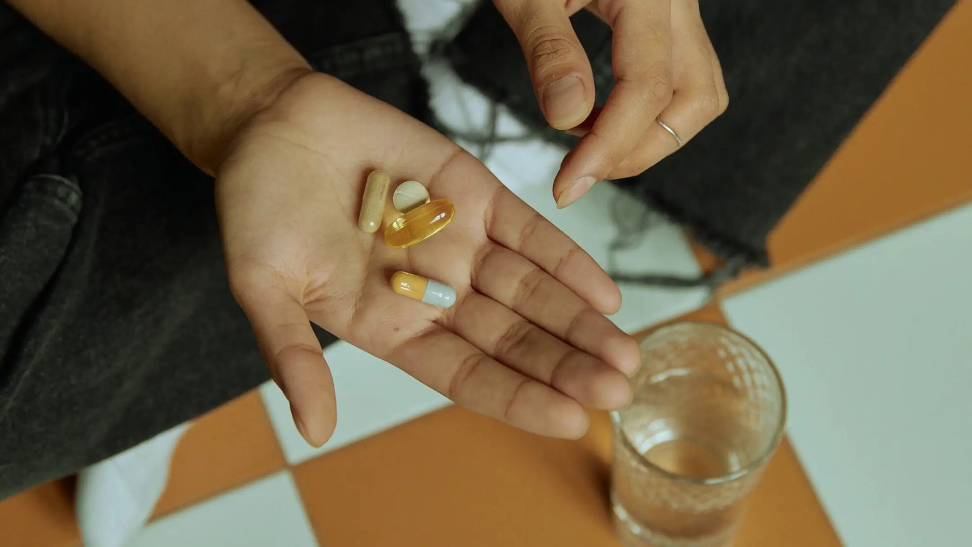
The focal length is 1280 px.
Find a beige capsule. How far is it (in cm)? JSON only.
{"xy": [373, 201], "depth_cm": 44.5}
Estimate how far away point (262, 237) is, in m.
0.412
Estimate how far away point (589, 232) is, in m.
0.615
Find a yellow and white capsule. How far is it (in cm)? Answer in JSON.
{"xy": [423, 289], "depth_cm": 43.1}
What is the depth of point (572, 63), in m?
0.412
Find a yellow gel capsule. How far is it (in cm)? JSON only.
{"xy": [419, 223], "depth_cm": 44.5}
